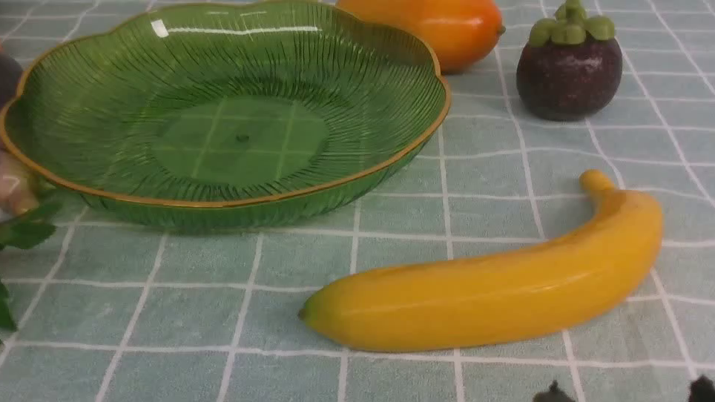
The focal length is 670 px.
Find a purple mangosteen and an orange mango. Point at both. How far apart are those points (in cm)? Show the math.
Purple mangosteen: pixel (568, 67), depth ≈ 40.4 cm
Orange mango: pixel (442, 30), depth ≈ 44.8 cm
Gap across the image ≈ 8.0 cm
Depth gap = 44.8 − 40.4 = 4.4 cm
Distance = √(gap across the image² + depth gap²) = √(8.0² + 4.4²) = 9.1 cm
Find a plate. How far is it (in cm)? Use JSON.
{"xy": [234, 134], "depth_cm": 41.7}
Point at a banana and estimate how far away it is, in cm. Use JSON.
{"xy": [494, 290], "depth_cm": 27.0}
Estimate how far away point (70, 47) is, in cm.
43.0
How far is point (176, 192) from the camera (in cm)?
37.0
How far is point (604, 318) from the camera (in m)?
0.300
